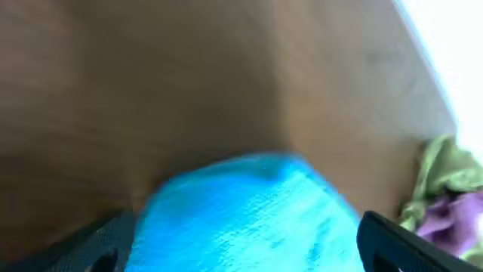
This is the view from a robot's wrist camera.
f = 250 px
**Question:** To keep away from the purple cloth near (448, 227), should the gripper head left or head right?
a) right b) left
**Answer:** b

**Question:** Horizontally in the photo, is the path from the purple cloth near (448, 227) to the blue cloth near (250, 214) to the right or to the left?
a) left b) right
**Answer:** a

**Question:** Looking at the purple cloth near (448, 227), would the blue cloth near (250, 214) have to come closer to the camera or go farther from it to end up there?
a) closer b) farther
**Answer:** b

